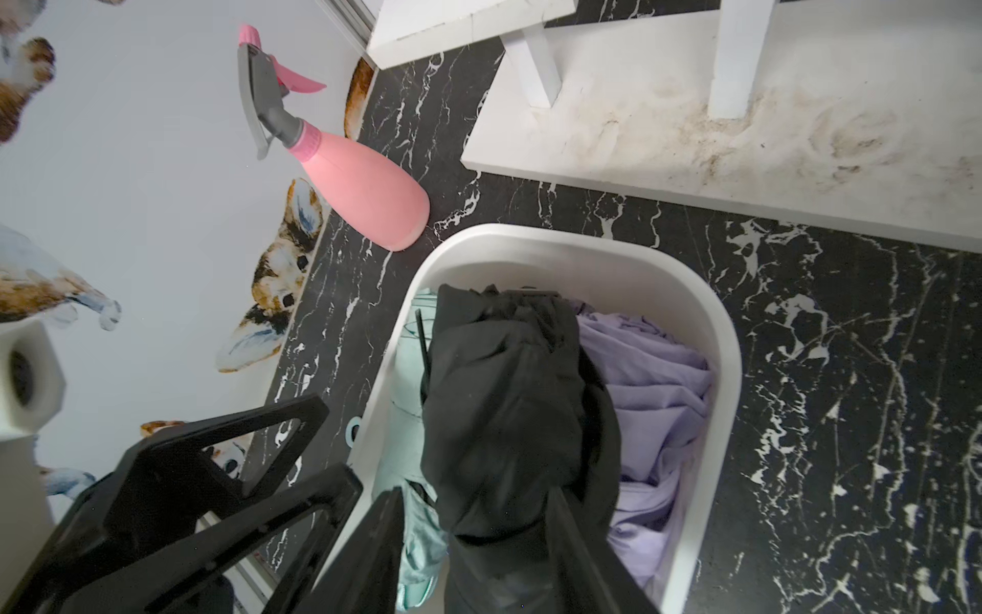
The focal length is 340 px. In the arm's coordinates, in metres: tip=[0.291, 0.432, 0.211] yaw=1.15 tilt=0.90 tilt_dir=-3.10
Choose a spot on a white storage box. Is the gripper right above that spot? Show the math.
White storage box: pixel (625, 278)
Spot straight below the gripper: (605, 462)
Offset right in the picture ≈ 0.038 m
Offset up in the picture ≈ 0.083 m
Picture right, in the arm's axes = (cos(yaw), sin(yaw)) = (cos(1.15), sin(1.15)) = (0.408, 0.913)
Picture up, in the arm's axes = (-sin(yaw), cos(yaw)) = (-0.913, 0.408)
Move = offset right · picture right + offset up · picture up = 0.038 · (0.408, 0.913) + 0.083 · (-0.913, 0.408) = (-0.060, 0.069) m
Goal = tip + move = (0.291, 0.432) + (-0.060, 0.069) = (0.231, 0.501) m
Length of the move = √((-0.060)² + 0.069²) = 0.091 m
Lined up (within 0.02 m)? 0.091 ≥ 0.02, so no
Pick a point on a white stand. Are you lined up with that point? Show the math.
White stand: pixel (741, 58)
Spot straight below the gripper: (605, 462)
Offset right in the picture ≈ 0.119 m
Offset up in the picture ≈ 0.235 m
Picture right, in the arm's axes = (cos(yaw), sin(yaw)) = (cos(1.15), sin(1.15)) = (0.408, 0.913)
Picture up, in the arm's axes = (-sin(yaw), cos(yaw)) = (-0.913, 0.408)
Move = offset right · picture right + offset up · picture up = 0.119 · (0.408, 0.913) + 0.235 · (-0.913, 0.408) = (-0.166, 0.205) m
Goal = tip + move = (0.291, 0.432) + (-0.166, 0.205) = (0.125, 0.637) m
Length of the move = √((-0.166)² + 0.205²) = 0.264 m
Lined up (within 0.02 m)? 0.264 ≥ 0.02, so no
